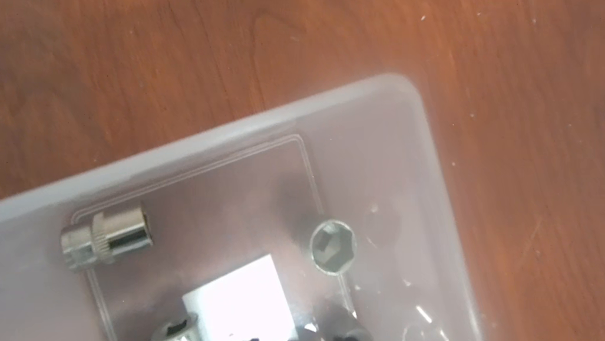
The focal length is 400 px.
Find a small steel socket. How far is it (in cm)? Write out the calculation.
Location: (97, 240)
Edges: (95, 214), (114, 259)
Span in the image = √((114 − 95)² + (259 − 214)²) = 49 px
Real span ≈ 1.6 cm
Distance = focal length × real span / span in the image = 400 × 1.6 / 49 = 13.1 cm
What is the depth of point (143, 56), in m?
0.148
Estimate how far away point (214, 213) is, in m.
0.153
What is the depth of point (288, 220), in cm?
16.0
